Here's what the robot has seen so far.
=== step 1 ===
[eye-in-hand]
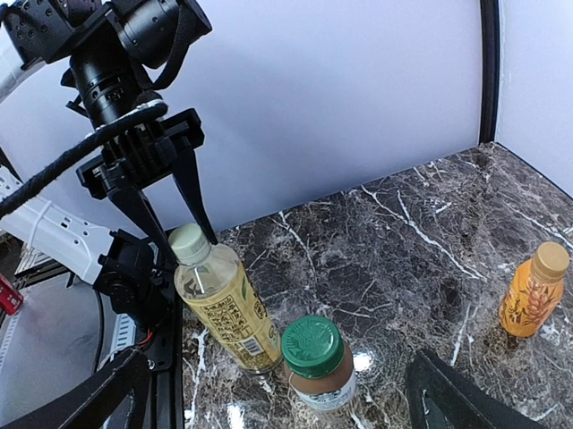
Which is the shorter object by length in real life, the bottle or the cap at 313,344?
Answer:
The cap
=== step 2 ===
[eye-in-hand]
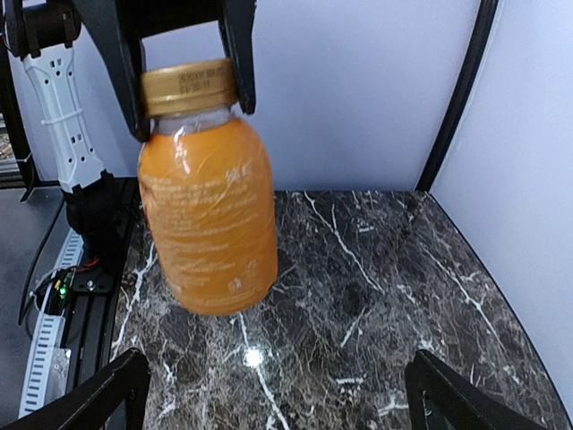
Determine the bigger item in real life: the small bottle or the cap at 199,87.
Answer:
The small bottle
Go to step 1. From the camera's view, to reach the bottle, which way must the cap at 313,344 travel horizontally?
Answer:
Left
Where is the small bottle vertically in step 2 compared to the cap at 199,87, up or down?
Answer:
Down
